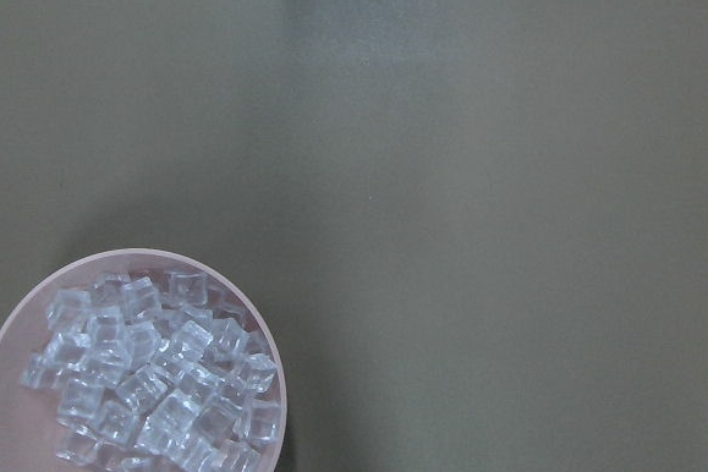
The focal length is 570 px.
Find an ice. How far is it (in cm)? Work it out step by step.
Pixel: (258, 423)
Opposite edges: (254, 445), (260, 400)
Size in pixels = sqrt((260 - 254)**2 + (445 - 400)**2) = 45 px
Real size ~ 3.2 cm
Distance = focal length * real size / size in pixels = 570 * 3.2 / 45 = 40.5 cm
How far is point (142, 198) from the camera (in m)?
0.472
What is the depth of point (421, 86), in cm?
47.2
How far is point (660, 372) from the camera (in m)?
0.440
